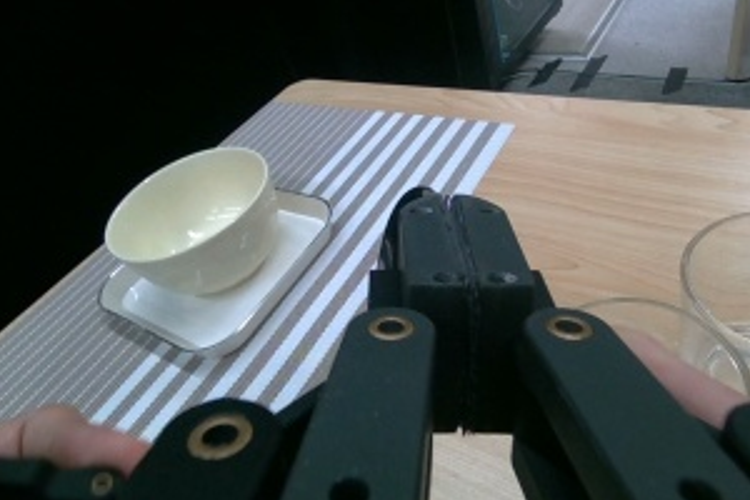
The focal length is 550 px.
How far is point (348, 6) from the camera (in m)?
1.479
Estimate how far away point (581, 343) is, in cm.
6.8
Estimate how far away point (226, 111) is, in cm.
122.0
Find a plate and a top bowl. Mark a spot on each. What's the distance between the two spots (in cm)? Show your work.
Plate: pixel (208, 323), depth ≈ 37.9 cm
Top bowl: pixel (193, 226), depth ≈ 43.8 cm
Offset in the image plane ≈ 7.4 cm
Depth offset = 43.8 - 37.9 = 5.9 cm
Distance = √(offset in the image plane² + depth offset²) = √(7.4² + 5.9²) = 9.5 cm
